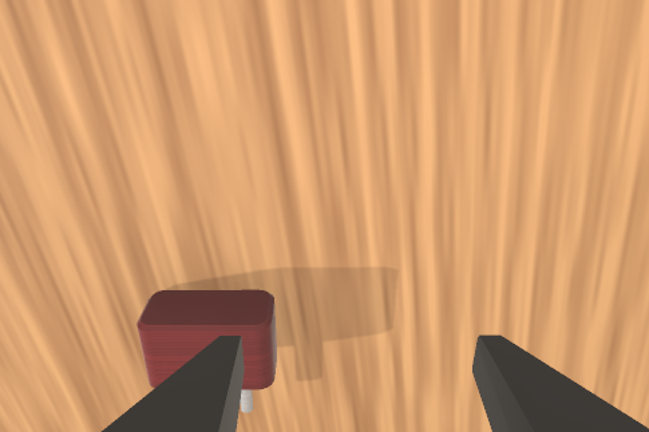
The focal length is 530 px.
Q: Work out how far left or right the charger is from the claw.
(A) left by 43 millimeters
(B) right by 43 millimeters
A: (A) left by 43 millimeters
Q: what's the in-plane offset to the spot at pixel (x=119, y=380) from the tool tip's line
(A) right by 81 millimeters and up by 63 millimeters
(B) left by 81 millimeters and up by 63 millimeters
(C) left by 81 millimeters and down by 63 millimeters
(D) right by 81 millimeters and down by 63 millimeters
A: (C) left by 81 millimeters and down by 63 millimeters
Q: Ignoring left-right and up-down, how far ahead of the fingers along the approach axis is the spot at pixel (x=320, y=273)?
(A) 262 millimeters
(B) 60 millimeters
(C) 125 millimeters
(D) 550 millimeters
A: (B) 60 millimeters
Q: How far forward must the end effector still travel before its fingertips draw even with the charger?
(A) 41 millimeters
(B) 80 millimeters
A: (A) 41 millimeters
Q: Quick one: is the spot at pixel (x=428, y=72) leftward of the tool tip?
(A) Yes
(B) No
A: (B) No
Q: Please estimate how far the spot at pixel (x=119, y=380) lies ahead of the gripper tips along its pointing axis.
(A) 61 millimeters
(B) 32 millimeters
(C) 117 millimeters
(D) 17 millimeters
A: (A) 61 millimeters
Q: The spot at pixel (x=320, y=273) sideways from the fingers: how far?
A: Left by 7 millimeters
